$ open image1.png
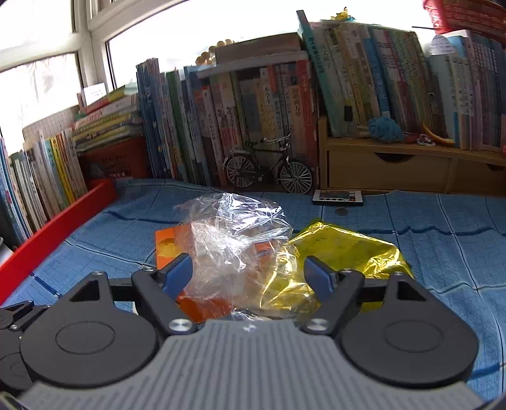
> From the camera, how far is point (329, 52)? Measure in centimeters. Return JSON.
{"answer_cm": 33.3}
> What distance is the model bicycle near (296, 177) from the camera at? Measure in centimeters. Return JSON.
{"answer_cm": 40.4}
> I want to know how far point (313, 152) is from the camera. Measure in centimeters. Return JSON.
{"answer_cm": 38.5}
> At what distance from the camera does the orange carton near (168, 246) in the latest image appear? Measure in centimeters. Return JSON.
{"answer_cm": 24.9}
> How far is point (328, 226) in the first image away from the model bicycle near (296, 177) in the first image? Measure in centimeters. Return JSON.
{"answer_cm": 18.8}
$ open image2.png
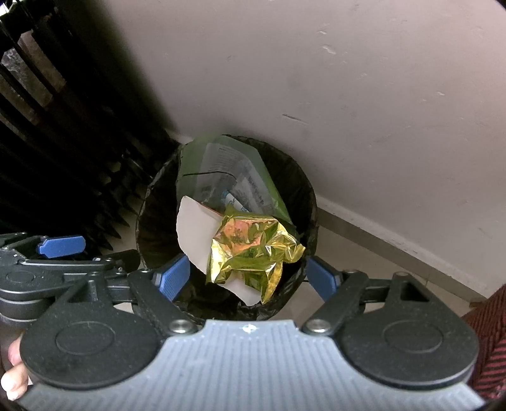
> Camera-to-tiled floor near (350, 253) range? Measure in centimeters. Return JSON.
{"answer_cm": 43.7}
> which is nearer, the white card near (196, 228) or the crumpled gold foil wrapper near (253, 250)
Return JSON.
{"answer": "crumpled gold foil wrapper"}
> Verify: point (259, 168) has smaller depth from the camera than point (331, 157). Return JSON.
{"answer": false}
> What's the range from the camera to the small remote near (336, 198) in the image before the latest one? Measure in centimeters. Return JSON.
{"answer_cm": 36.7}
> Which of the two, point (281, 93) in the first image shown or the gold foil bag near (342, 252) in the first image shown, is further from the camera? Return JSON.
{"answer": "point (281, 93) in the first image shown"}
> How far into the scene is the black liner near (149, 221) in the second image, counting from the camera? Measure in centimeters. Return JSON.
{"answer_cm": 36.9}
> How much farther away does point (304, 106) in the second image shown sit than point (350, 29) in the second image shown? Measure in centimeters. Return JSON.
{"answer_cm": 10.5}
